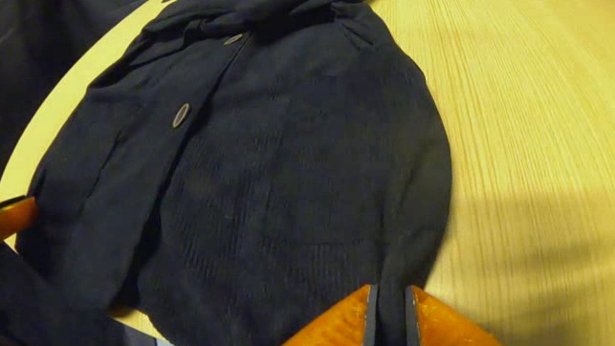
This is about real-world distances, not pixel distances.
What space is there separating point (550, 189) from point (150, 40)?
43.3cm

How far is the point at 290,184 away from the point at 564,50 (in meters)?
0.30

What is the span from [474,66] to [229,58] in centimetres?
20.2

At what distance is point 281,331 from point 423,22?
0.31m

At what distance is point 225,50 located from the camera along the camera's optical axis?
264 millimetres

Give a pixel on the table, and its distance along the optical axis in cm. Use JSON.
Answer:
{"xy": [591, 123], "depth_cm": 15.9}

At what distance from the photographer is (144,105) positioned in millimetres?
244

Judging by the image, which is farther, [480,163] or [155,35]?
[155,35]

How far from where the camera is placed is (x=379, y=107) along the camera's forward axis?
7.50 inches

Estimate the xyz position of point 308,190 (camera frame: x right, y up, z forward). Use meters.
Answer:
(0.000, -0.010, 0.167)

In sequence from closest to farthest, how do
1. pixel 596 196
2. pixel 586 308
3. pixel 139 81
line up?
pixel 586 308 < pixel 596 196 < pixel 139 81

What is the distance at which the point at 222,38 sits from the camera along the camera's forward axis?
28.5 cm

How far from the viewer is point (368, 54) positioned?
0.731 feet

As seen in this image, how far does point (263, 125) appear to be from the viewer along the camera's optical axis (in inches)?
8.05

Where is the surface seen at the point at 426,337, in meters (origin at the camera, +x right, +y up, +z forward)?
(0.038, -0.064, 0.089)

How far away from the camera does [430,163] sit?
158mm

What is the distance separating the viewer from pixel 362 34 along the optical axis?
0.796 ft
